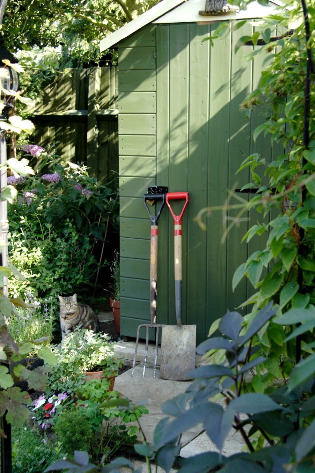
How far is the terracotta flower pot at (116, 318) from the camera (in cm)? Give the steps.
Edge pixels: (115, 299), (116, 332)
Real size: about 28.4 cm
Apparent size = sqrt((116 - 115)^2 + (332 - 299)^2) = 33 px
Focal length: about 470 px
Distance = focal length * real size / apparent size = 470 * 28.4 / 33 = 404.5 cm
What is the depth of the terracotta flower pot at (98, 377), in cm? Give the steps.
Edge pixels: (85, 372), (114, 385)
Real size: about 17.5 cm
Apparent size = sqrt((114 - 85)^2 + (385 - 372)^2) = 32 px
Distance = focal length * real size / apparent size = 470 * 17.5 / 32 = 257.0 cm
